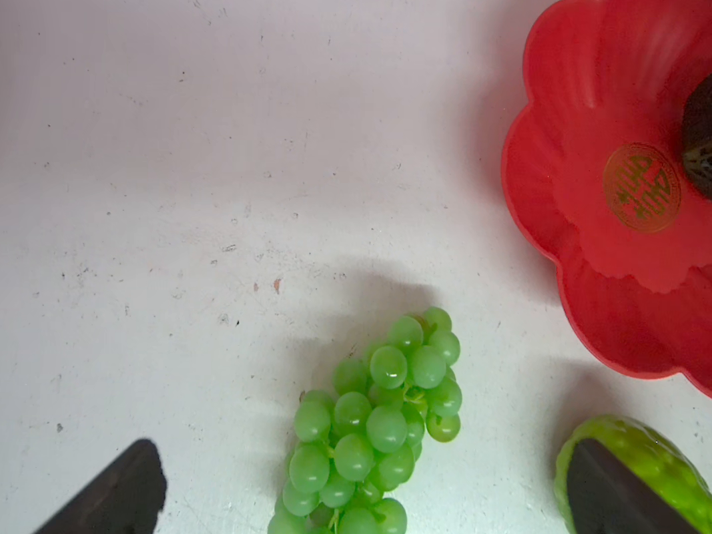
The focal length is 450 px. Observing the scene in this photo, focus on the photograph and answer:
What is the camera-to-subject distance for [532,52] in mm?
254

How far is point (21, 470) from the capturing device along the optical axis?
9.79 inches

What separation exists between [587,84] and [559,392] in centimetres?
19.5

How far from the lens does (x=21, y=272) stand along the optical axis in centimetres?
25.4

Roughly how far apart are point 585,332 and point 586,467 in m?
0.171

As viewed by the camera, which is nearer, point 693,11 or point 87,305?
point 87,305

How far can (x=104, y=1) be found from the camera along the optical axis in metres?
0.269

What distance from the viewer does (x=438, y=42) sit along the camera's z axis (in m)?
0.297

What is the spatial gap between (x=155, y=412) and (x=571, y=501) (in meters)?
0.224

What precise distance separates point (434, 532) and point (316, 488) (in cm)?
9.6

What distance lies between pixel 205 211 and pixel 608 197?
10.59 inches

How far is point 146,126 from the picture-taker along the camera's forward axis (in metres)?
0.268

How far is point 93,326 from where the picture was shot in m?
0.257

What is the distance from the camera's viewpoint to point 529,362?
28.9cm

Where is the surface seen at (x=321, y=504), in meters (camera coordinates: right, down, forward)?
(-0.017, 0.111, 0.241)

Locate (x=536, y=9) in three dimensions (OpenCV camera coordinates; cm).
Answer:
(13.3, -17.8, 30.9)

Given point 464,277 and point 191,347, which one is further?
point 464,277

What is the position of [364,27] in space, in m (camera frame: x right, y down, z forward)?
(0.006, -0.154, 0.291)

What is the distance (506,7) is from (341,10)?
121 mm

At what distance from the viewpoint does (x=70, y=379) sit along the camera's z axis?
25.4cm
